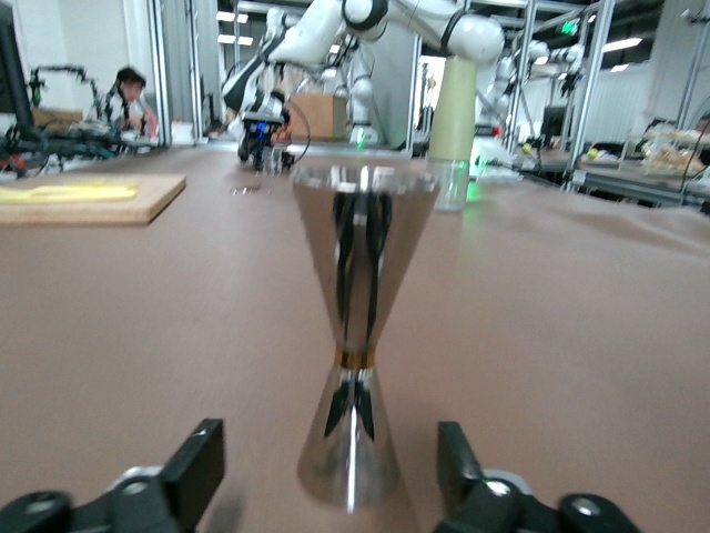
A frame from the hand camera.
point (328, 394) depth (from camera):
17 centimetres
greater camera distance (point (605, 308), the steel jigger @ (352, 334)):
point (605, 308)
distance camera to point (676, 153):
170 centimetres
distance from camera to point (161, 127):
170 centimetres
farthest of point (456, 176) and point (416, 518):
point (456, 176)
est. distance point (416, 518) to the steel jigger @ (352, 334):
7 centimetres
point (517, 362) camera distance:
26 centimetres
